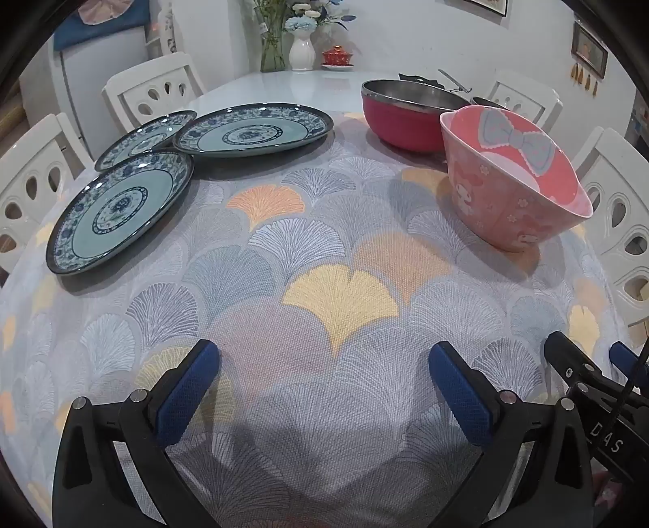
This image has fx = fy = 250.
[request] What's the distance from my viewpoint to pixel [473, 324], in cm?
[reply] I'd say 11.3 cm.
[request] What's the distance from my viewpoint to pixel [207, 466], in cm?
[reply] I'd say 7.3 cm.
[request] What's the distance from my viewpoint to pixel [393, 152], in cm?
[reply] I'd say 22.2 cm.
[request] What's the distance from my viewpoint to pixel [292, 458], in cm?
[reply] I'd say 7.9 cm.
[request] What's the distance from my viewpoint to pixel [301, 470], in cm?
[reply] I'd say 7.6 cm.
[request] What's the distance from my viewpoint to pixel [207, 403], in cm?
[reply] I'd say 9.1 cm.
